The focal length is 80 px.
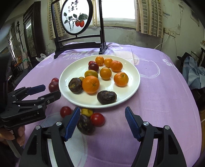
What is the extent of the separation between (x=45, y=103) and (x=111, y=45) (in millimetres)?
529

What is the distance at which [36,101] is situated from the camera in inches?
3.38

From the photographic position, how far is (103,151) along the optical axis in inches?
4.65

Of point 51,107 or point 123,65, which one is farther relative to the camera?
point 123,65

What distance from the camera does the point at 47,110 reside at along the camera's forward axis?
186 mm

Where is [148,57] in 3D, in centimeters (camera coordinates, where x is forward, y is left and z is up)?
(34.9, -24.7, 16.2)

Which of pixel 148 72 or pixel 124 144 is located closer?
pixel 124 144

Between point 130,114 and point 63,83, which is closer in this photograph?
point 130,114

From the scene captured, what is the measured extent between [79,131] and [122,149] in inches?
3.89

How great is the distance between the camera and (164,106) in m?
0.164

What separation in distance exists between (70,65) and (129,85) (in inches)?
8.94

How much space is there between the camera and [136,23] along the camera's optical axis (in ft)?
2.178

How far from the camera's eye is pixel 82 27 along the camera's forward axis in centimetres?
33.4

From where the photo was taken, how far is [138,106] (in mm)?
183

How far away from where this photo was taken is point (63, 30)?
83.3 centimetres

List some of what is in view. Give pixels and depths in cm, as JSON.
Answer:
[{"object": "dark wrinkled fruit", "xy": [106, 97], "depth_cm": 16.5}, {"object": "black stand", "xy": [78, 38], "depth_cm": 40.7}, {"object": "white plate", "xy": [132, 79], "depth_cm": 23.6}]

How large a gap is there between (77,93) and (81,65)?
0.144 metres

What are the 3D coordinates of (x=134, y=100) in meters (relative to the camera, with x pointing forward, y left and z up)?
(0.196, -0.084, -0.034)
